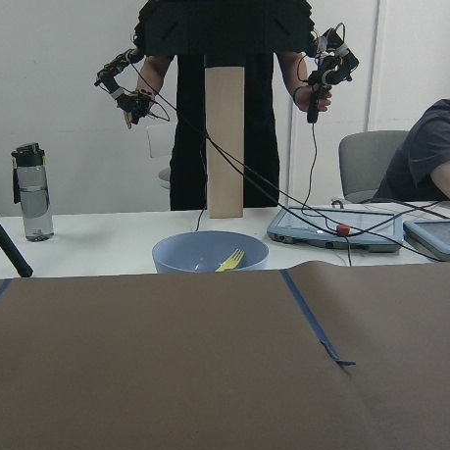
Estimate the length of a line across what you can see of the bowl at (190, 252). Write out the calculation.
Real span ≈ 19.6 cm
Edges: (152, 252), (268, 250)
Apparent span = √((268 − 152)² + (252 − 250)²) = 116 px
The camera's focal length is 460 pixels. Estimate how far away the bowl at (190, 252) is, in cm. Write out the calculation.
Distance from the camera = focal length × real span ÷ apparent span = 460 × 19.6 ÷ 116 = 77.7 cm
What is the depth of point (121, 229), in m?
1.182
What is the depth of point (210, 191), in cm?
123.2
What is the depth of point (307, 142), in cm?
252.4
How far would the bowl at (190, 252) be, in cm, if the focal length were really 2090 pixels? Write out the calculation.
Distance from the camera = focal length × real span ÷ apparent span = 2090 × 19.6 ÷ 116 = 353.1 cm
